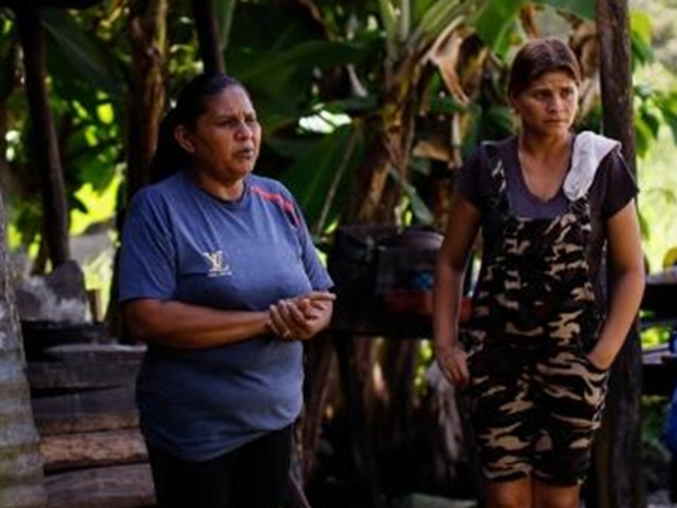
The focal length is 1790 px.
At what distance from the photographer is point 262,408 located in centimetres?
471

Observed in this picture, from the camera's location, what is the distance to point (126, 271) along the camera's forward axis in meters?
4.66

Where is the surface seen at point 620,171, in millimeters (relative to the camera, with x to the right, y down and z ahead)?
(858, -250, 5502)

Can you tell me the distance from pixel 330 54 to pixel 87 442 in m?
2.75

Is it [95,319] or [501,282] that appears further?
[95,319]

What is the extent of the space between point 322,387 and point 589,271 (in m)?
3.69

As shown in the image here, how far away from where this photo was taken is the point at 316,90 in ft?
32.6

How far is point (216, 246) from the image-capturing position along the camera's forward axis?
4705 millimetres

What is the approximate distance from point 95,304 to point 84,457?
2278mm

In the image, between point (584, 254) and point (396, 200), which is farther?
point (396, 200)

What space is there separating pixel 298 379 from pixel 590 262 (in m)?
1.32

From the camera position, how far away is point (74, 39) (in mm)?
9046

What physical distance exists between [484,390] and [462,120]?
4396mm

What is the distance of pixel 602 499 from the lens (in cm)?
664

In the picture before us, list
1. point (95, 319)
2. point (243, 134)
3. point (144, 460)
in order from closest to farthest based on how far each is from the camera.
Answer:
point (243, 134), point (144, 460), point (95, 319)

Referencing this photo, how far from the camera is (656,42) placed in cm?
2666

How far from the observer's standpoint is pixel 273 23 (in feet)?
31.0

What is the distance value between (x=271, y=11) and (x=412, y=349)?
6.63 ft

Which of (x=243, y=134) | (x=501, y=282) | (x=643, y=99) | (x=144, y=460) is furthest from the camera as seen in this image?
(x=643, y=99)

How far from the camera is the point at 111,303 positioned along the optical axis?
9.33m

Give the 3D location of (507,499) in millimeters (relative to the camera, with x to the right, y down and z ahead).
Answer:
(527, 768, 5595)

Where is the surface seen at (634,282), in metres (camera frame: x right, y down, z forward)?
(0.90, 0.09, 5.50)
